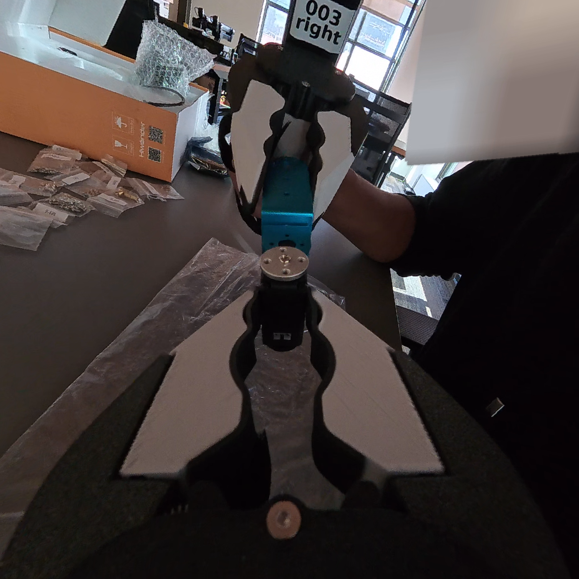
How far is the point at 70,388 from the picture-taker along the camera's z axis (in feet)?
0.580

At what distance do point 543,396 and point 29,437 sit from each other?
12.75 inches

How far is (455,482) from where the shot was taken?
0.189 ft

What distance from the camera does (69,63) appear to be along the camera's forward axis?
0.522m

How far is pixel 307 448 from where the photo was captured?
19.6 centimetres

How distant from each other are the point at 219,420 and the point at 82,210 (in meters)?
0.341

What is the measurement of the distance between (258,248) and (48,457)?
0.295 metres

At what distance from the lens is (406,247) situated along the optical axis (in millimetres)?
442

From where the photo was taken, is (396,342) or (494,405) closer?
(494,405)

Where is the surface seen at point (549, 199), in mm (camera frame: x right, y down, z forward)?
(225, -76, 278)

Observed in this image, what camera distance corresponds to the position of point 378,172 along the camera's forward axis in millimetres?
2226

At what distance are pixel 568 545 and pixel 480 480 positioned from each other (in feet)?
0.703

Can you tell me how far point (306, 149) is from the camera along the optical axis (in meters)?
0.241

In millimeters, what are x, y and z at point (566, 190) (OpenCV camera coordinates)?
(229, -80, 267)

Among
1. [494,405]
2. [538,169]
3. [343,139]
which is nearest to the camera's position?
[343,139]

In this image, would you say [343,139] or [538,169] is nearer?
[343,139]

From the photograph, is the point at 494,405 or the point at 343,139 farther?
the point at 494,405

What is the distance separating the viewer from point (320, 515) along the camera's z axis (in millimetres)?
48

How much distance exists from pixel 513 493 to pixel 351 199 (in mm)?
379

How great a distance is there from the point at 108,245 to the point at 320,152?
8.73 inches

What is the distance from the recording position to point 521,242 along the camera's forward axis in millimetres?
286

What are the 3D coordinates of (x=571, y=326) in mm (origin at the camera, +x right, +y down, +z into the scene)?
(200, 28, 220)

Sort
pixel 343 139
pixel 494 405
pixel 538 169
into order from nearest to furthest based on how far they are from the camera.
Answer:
pixel 343 139
pixel 494 405
pixel 538 169
